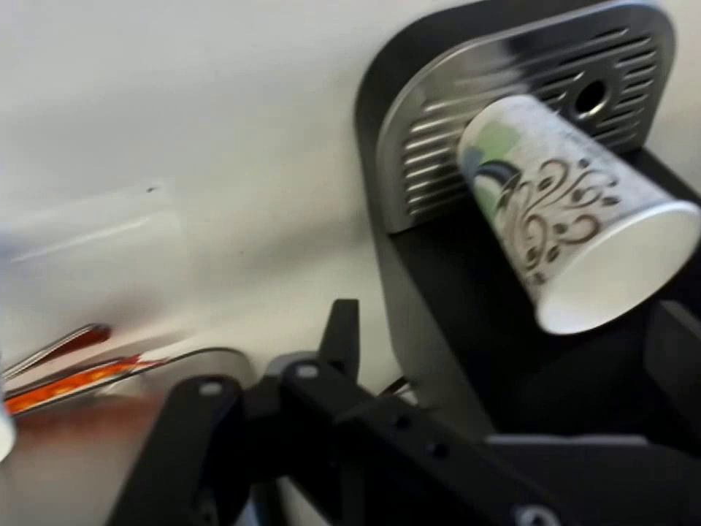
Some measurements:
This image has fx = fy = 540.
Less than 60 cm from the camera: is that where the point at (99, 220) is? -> Yes
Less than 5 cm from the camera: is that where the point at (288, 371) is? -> No
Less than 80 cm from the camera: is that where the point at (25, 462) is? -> Yes
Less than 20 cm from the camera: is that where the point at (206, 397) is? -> Yes
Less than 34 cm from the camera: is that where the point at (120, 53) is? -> Yes
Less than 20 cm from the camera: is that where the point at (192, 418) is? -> Yes
